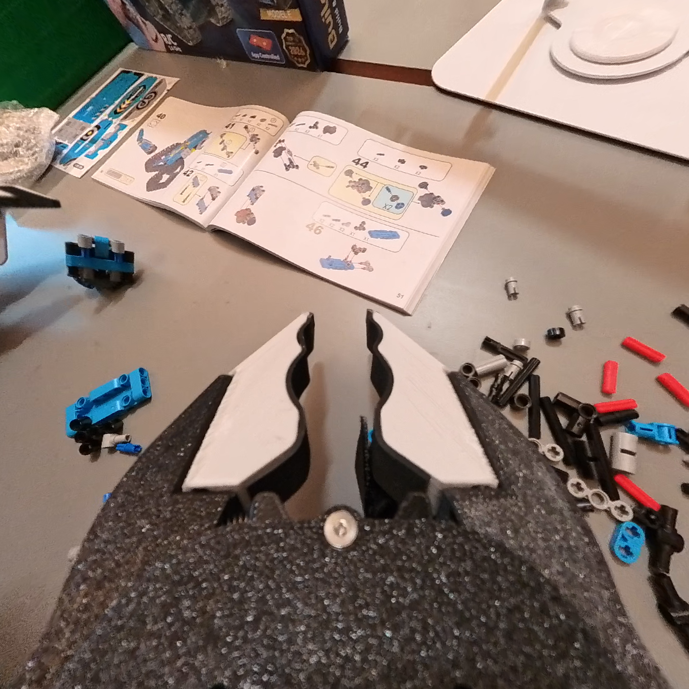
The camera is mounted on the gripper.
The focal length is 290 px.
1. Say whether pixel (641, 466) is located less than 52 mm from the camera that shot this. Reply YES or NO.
NO
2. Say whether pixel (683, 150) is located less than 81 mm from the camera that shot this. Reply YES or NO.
NO
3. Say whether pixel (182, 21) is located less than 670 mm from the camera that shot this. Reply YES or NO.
YES
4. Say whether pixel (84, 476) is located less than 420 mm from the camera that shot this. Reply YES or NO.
YES
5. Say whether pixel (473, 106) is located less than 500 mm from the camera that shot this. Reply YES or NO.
YES
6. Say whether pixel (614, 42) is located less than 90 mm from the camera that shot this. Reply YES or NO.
NO
